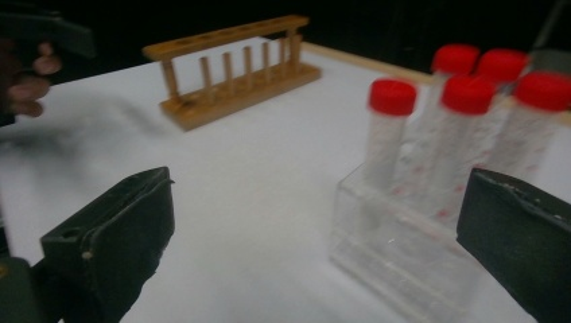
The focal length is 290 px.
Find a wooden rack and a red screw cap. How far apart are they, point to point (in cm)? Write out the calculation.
Wooden rack: pixel (195, 108), depth ≈ 36.0 cm
Red screw cap: pixel (391, 93), depth ≈ 12.4 cm
Gap in the image plane ≈ 15.9 cm
Depth gap = 36.0 - 12.4 = 23.6 cm
Straight-line distance = √(gap in the image plane² + depth gap²) = √(15.9² + 23.6²) = 28.5 cm
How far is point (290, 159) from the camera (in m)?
0.300
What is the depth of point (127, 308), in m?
0.063
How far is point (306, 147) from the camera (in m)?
0.317
